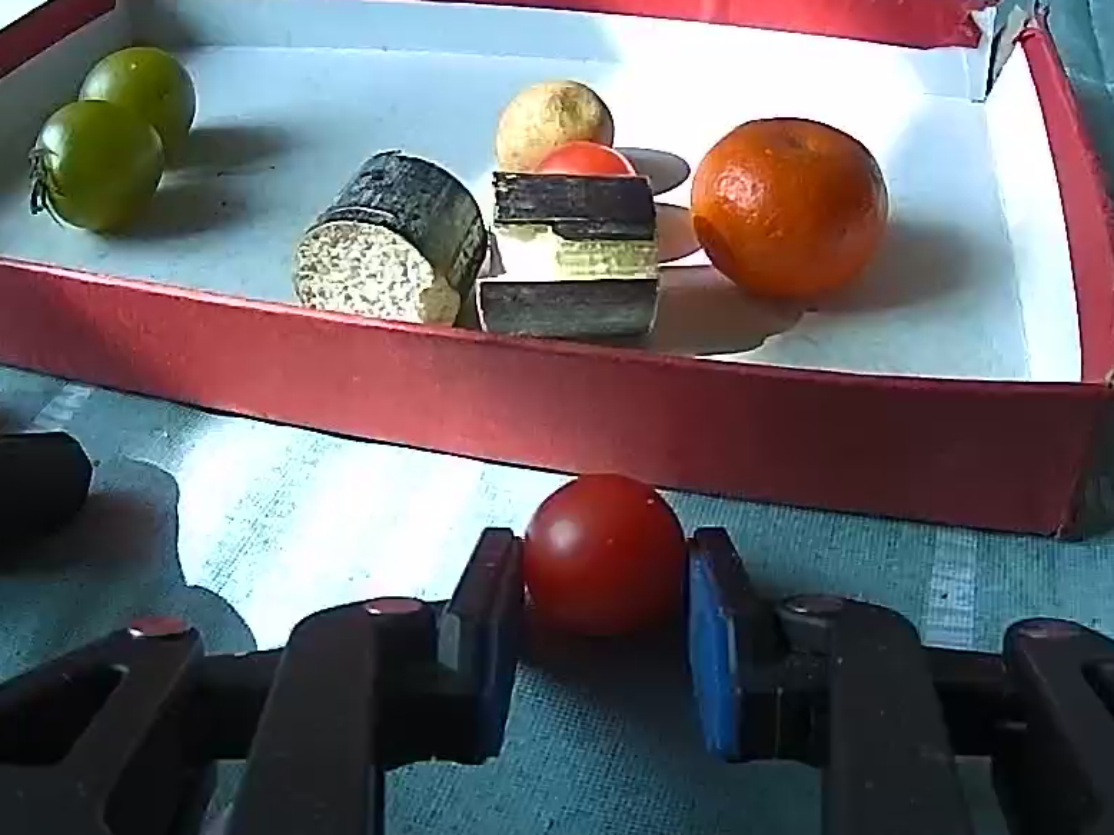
1. If some code reports x(the orange at (791, 208)) < x(the tan round fruit at (544, 117)) for this photo, which way across the image, right or left, does its x-axis run? Answer in JSON.
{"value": "left"}
2. Suppose scene points in front of the lens get negative z values. Which object's z is the minimum of the two, the red cherry tomato at (599, 544) or the tan round fruit at (544, 117)? Answer in JSON.
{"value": "the tan round fruit"}
3. If the photo is rotated 180 degrees, on which side of the tan round fruit at (544, 117) does the orange at (791, 208) appear, left or right? Answer in JSON.
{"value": "left"}
